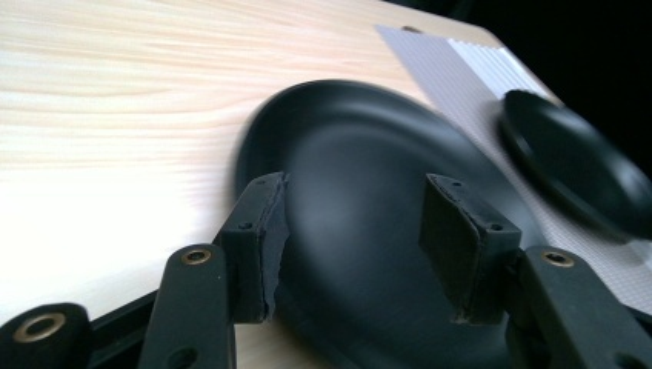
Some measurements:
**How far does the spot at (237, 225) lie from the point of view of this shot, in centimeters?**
Approximately 7.6 cm.

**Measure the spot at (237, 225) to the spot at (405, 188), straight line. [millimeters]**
About 189 mm.

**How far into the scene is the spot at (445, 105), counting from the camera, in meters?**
Roughly 0.373 m.

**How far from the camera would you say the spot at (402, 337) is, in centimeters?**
17.1 cm or so.

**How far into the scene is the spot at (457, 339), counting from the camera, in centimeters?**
The spot at (457, 339) sits about 18.0 cm away.

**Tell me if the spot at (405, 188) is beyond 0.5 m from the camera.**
no

